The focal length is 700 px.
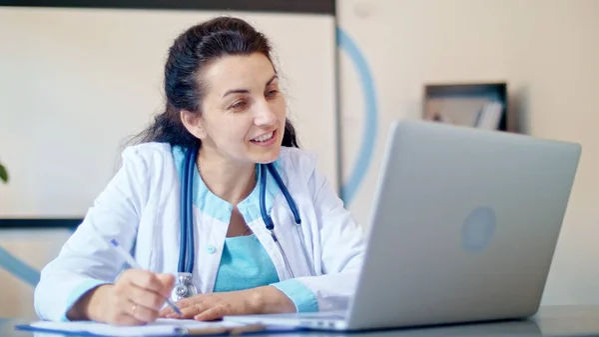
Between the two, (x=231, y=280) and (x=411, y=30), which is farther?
(x=411, y=30)

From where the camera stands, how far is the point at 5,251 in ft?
8.14

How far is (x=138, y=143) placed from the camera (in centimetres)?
168

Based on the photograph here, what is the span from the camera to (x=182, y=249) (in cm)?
142

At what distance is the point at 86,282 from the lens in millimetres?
1115

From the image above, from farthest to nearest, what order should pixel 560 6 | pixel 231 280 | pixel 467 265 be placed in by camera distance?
pixel 560 6
pixel 231 280
pixel 467 265

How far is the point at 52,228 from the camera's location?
251cm

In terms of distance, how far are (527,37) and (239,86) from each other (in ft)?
5.12

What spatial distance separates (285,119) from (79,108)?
1.27 meters

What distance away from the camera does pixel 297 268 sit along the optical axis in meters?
1.48

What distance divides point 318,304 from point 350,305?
0.44 m

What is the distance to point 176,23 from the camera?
2633 millimetres

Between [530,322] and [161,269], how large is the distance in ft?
2.50

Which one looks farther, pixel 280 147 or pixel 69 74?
pixel 69 74

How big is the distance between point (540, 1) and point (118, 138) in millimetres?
1622

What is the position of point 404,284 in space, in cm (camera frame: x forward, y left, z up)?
(83, -12, -14)

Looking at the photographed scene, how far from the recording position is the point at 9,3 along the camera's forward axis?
8.38 ft

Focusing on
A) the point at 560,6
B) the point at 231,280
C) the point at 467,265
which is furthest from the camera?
the point at 560,6

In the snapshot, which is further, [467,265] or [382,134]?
[382,134]

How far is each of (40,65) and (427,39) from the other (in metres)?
1.47

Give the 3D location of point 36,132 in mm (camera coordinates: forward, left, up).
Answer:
(2539, 951, 130)

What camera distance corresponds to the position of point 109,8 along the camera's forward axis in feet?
8.52

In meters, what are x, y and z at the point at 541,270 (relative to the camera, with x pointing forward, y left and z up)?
(1.04, -0.36, -0.15)
